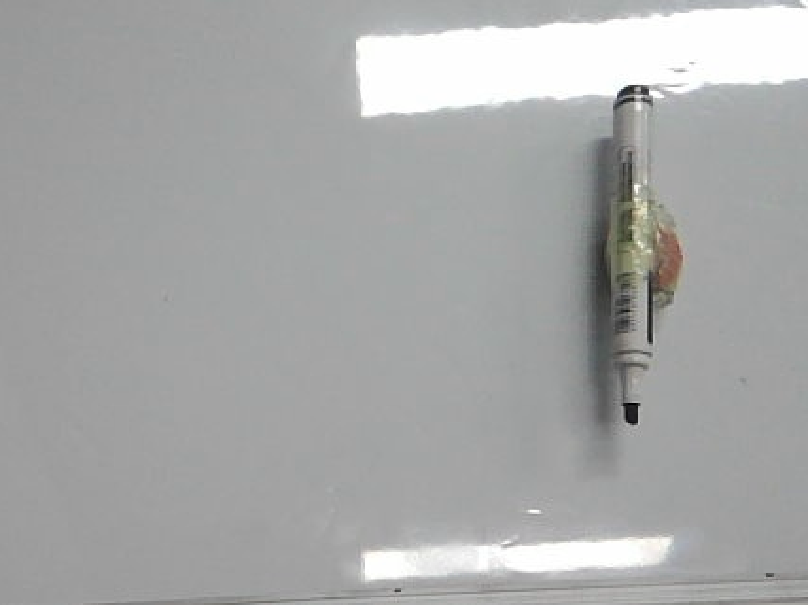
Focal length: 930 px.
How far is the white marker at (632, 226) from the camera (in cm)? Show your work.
True size: about 13.5 cm
Edge pixels: (632, 86), (632, 424)
Apparent size = 424 - 86 = 338 px
Distance from the camera = focal length * true size / apparent size = 930 * 13.5 / 338 = 37.1 cm
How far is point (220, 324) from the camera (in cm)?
36.8
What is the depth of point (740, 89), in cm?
39.6
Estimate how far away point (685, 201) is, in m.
0.383
